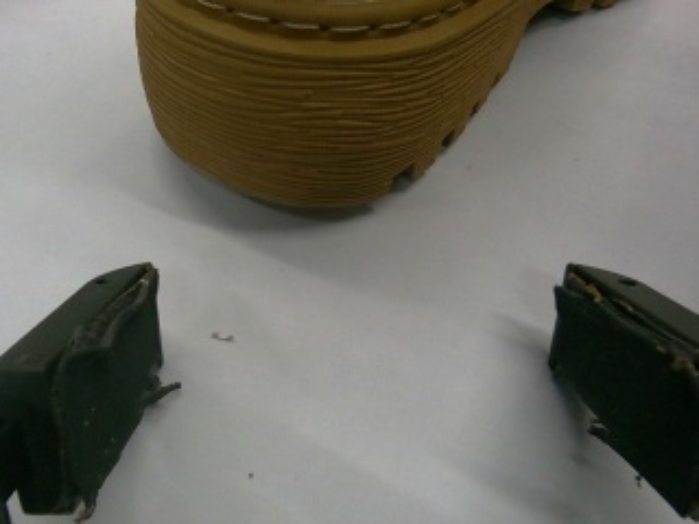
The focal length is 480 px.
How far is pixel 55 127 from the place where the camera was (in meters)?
0.14

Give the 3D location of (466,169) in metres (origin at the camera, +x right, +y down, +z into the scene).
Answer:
(0.033, -0.027, 0.139)

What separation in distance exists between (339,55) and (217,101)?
0.03m

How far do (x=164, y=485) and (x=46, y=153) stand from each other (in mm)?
103

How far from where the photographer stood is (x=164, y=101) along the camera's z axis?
105 millimetres

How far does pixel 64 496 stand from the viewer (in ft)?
0.19

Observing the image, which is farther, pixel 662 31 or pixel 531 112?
pixel 662 31

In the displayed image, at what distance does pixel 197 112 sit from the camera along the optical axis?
100mm

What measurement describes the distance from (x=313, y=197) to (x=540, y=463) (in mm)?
73

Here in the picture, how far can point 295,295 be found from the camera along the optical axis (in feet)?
0.37

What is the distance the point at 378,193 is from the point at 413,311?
3.1 centimetres

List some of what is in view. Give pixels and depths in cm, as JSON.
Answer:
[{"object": "boot sole", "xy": [322, 112], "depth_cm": 9.5}]

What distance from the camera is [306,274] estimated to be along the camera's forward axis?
0.379 ft

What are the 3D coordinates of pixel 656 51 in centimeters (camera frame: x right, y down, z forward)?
(10.9, -7.5, 17.7)

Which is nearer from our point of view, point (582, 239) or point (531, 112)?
point (582, 239)

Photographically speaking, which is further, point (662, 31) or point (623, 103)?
point (662, 31)

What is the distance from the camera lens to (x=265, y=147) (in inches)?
3.98

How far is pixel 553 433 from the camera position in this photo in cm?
9.8
